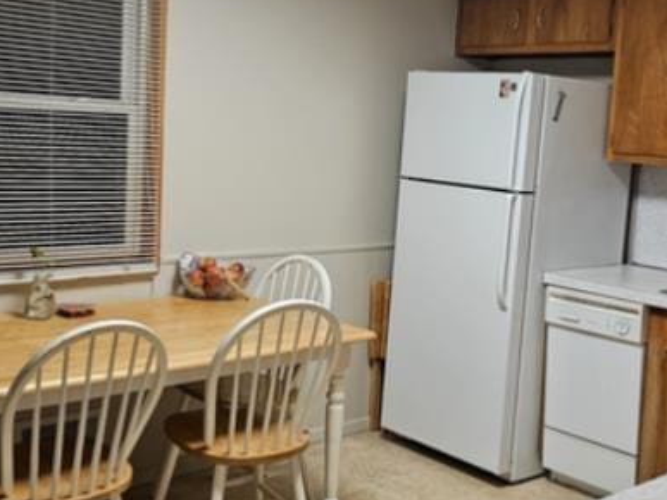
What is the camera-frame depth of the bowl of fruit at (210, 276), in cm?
394.5
